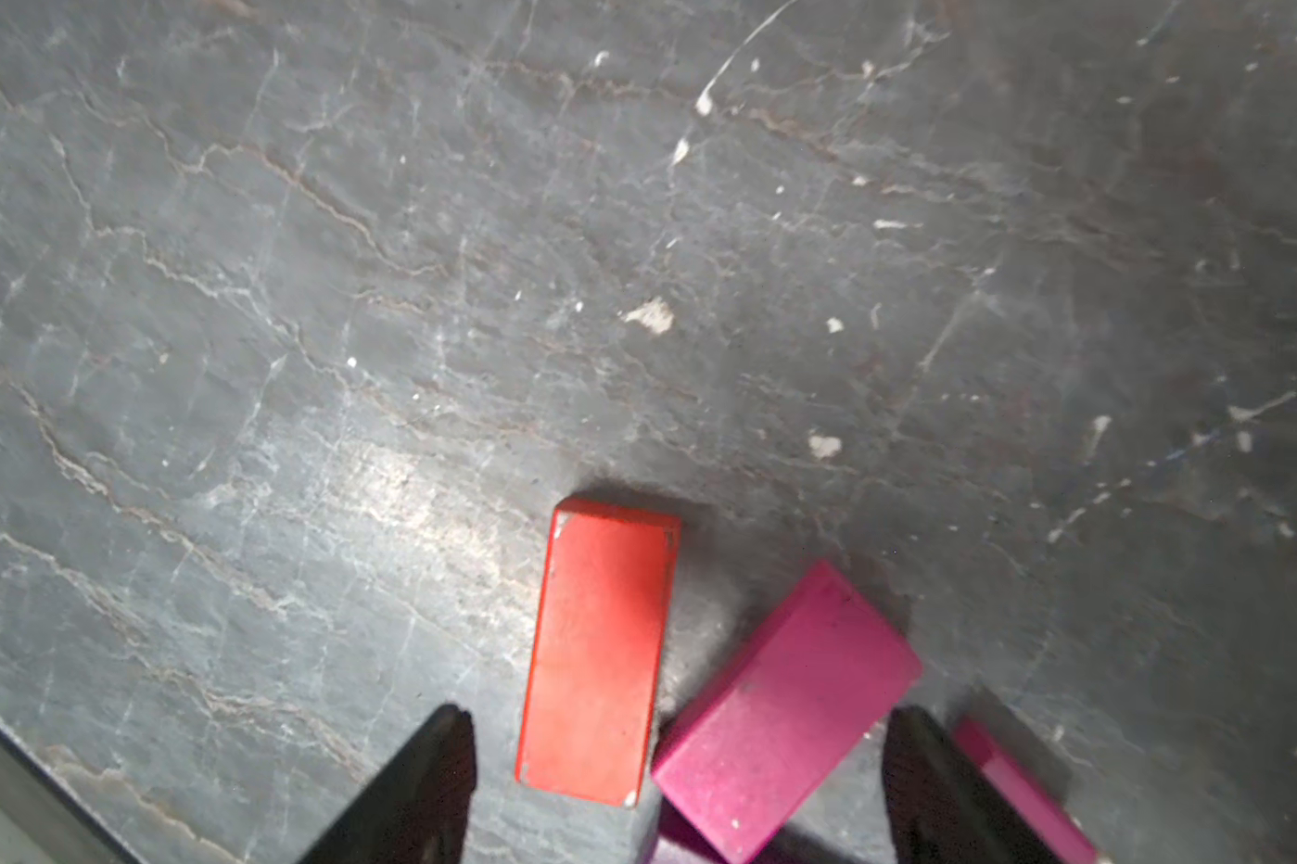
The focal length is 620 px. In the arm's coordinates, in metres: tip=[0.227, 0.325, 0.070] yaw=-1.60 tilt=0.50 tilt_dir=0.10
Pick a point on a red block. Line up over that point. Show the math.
Red block: at (612, 548)
Where the gripper would land: (707, 607)
Error right in the image ≈ -0.021 m
Error up in the image ≈ 0.016 m
Image right, in the arm's axes = (cos(yaw), sin(yaw)) = (cos(-1.60), sin(-1.60)) = (-0.029, -1.000)
Image up, in the arm's axes = (-sin(yaw), cos(yaw)) = (1.000, -0.029)
Move = error right * image right + error up * image up = -0.021 * (-0.029, -1.000) + 0.016 * (1.000, -0.029) = (0.017, 0.021) m
New position = tip + move = (0.227, 0.325) + (0.017, 0.021) = (0.244, 0.346) m
Distance to move = sqrt(0.017^2 + 0.021^2) = 0.027 m
Lined up before the move (within 0.02 m)? 0.027 >= 0.02, so no
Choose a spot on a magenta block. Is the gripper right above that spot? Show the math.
Magenta block: at (828, 667)
Where the gripper would land: (707, 607)
Error right in the image ≈ 0.027 m
Error up in the image ≈ -0.007 m
Image right, in the arm's axes = (cos(yaw), sin(yaw)) = (cos(-1.60), sin(-1.60)) = (-0.029, -1.000)
Image up, in the arm's axes = (-sin(yaw), cos(yaw)) = (1.000, -0.029)
Move = error right * image right + error up * image up = 0.027 * (-0.029, -1.000) + (-0.007) * (1.000, -0.029) = (-0.008, -0.027) m
New position = tip + move = (0.227, 0.325) + (-0.008, -0.027) = (0.219, 0.298) m
Distance to move = sqrt((-0.008)^2 + (-0.027)^2) = 0.028 m
Lined up (within 0.02 m)? 0.028 >= 0.02, so no
